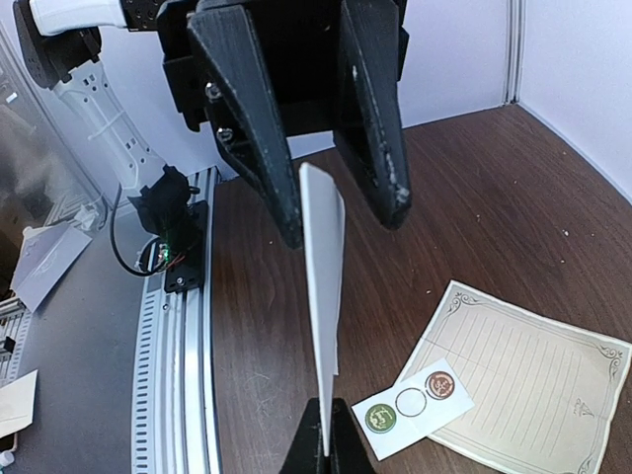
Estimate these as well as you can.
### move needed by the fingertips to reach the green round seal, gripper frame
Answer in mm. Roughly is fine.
The green round seal is 60 millimeters right, 213 millimeters down and 145 millimeters forward.

